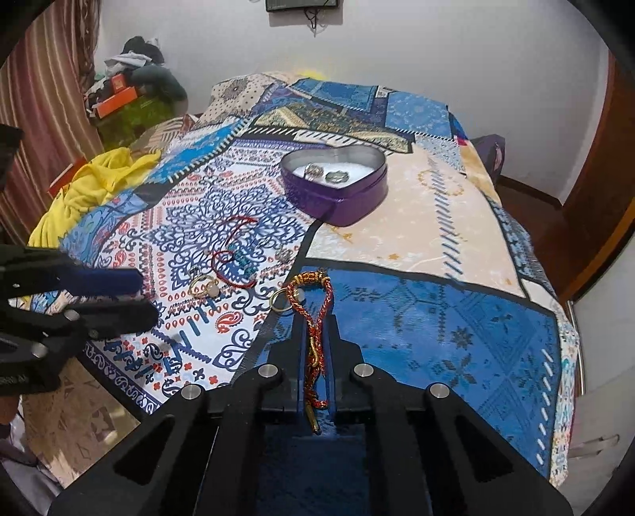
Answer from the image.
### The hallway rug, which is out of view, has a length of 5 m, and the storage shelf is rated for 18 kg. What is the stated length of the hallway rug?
5 m

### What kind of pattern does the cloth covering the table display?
Patchwork of ornate floral designs

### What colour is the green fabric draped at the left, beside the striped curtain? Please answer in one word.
Yellow

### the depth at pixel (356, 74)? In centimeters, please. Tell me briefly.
Roughly 106.5 cm from the viewpoint.

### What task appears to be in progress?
A gripper appears to be picking up a red and gold braided bracelet from among jewellery on a table.

